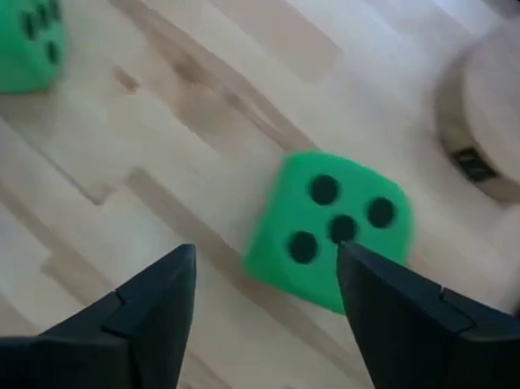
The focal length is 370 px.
How far ahead of your fingertips is the bright green die at column 335, row 203, counting only the way the gripper faces?
(1) 5.6 cm
(2) 20.3 cm
(3) 13.2 cm
(4) 8.6 cm
4
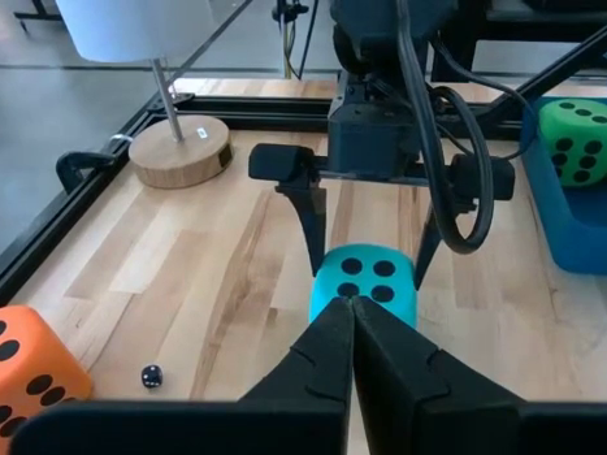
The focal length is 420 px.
How far ahead of your fingertips is the turquoise die at column 365, row 271, counting only the way the gripper faces?
(1) 10.9 cm
(2) 5.9 cm
(3) 20.5 cm
3
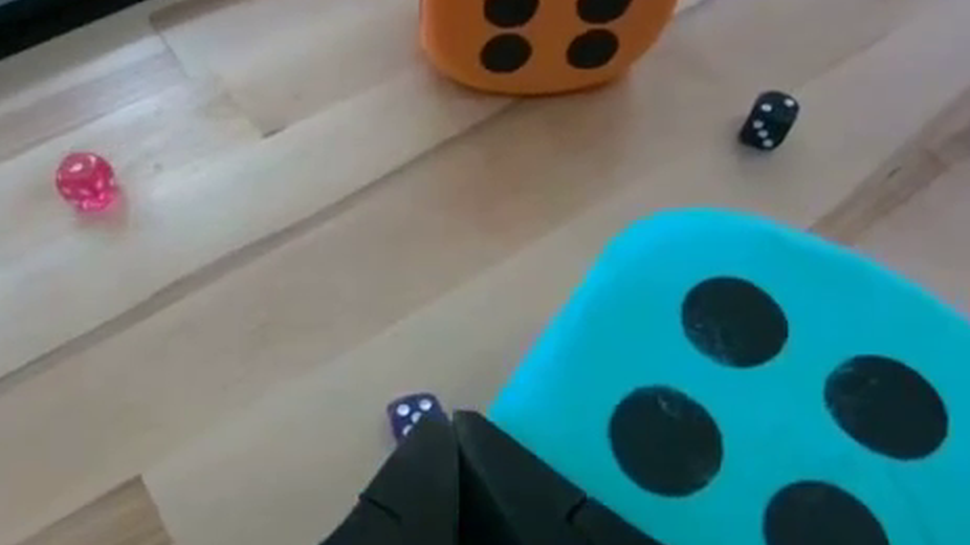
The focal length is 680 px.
How far ahead of your fingertips is the die at column 774, row 114, counting only the way the gripper faces?
(1) 23.4 cm
(2) 68.8 cm
(3) 40.1 cm
(4) 13.6 cm
4
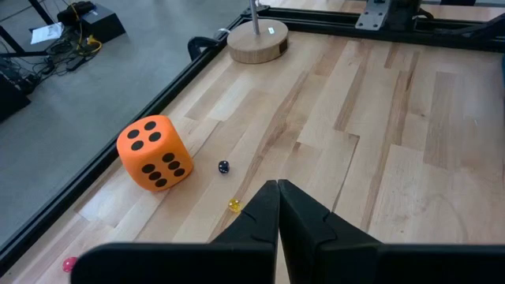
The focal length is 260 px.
How far ahead of your fingertips is the die at column 155, row 157, counting only the way the gripper faces?
(1) 21.0 cm
(2) 32.3 cm
1
